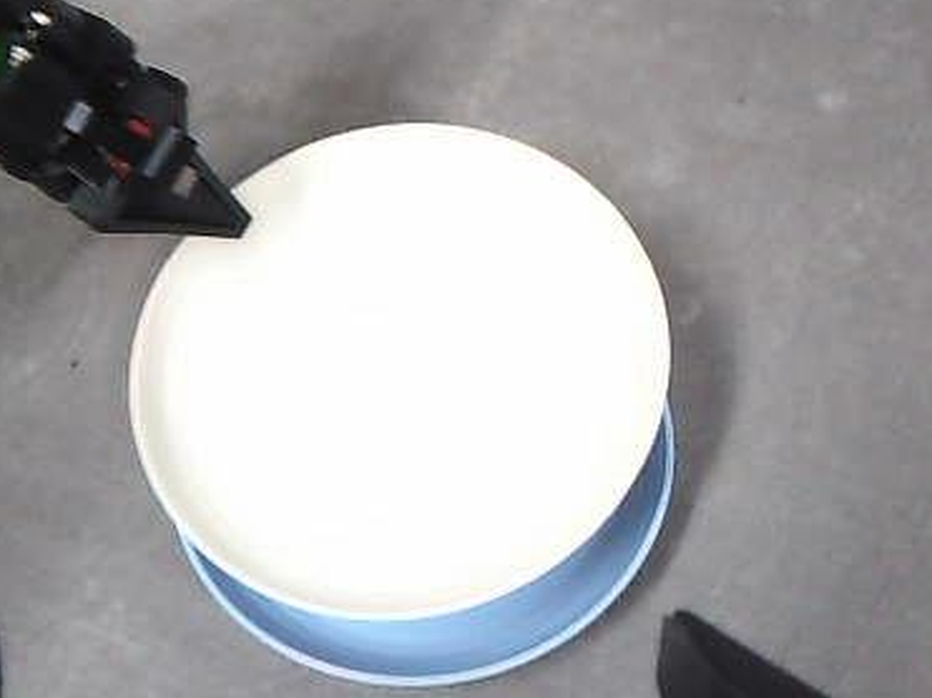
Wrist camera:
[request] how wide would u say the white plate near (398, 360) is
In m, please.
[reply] Around 0.202 m
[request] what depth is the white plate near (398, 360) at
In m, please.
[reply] Around 0.444 m
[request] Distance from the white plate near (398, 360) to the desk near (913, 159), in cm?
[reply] Around 26.4 cm
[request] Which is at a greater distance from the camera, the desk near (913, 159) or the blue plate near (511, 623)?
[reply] The desk
